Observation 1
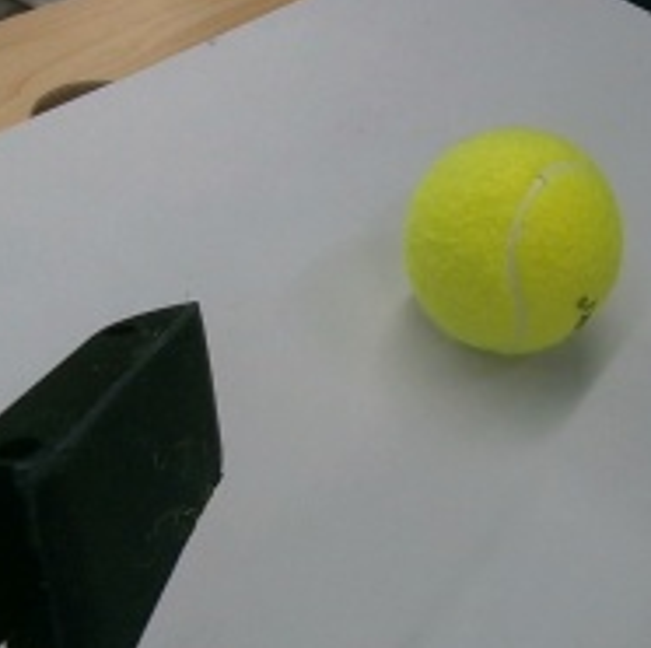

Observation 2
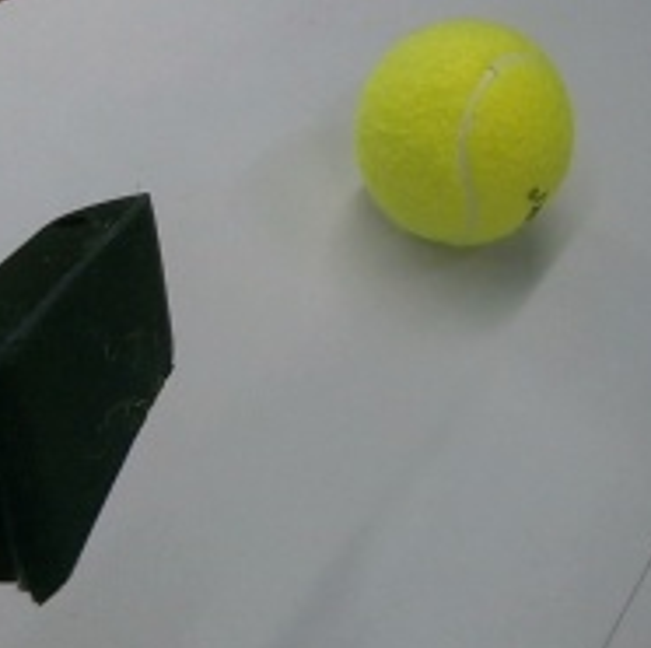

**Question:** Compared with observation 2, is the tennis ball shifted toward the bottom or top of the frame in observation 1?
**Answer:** bottom

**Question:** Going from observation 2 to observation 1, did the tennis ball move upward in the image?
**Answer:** no

